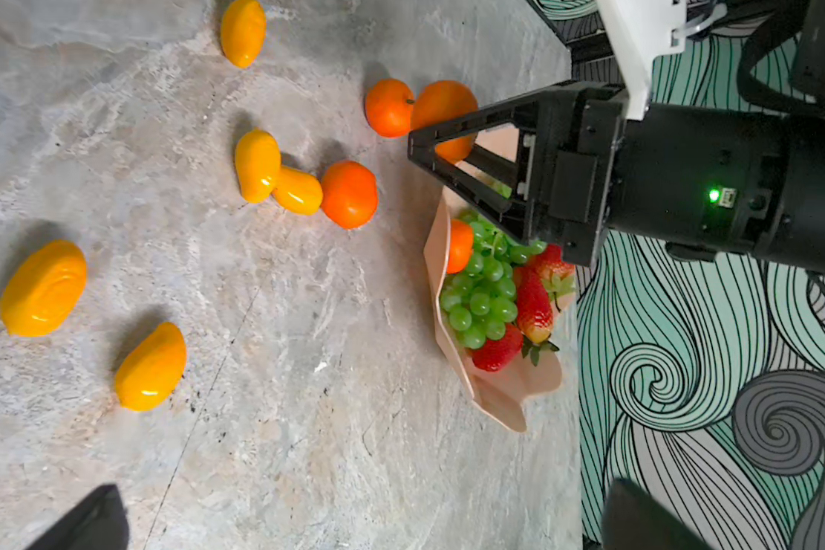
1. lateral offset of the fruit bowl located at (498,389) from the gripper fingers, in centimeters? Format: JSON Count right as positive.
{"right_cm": 11.7}
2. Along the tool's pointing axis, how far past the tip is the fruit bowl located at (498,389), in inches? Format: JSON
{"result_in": 10.5}
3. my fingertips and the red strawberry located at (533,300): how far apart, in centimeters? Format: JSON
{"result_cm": 38.0}
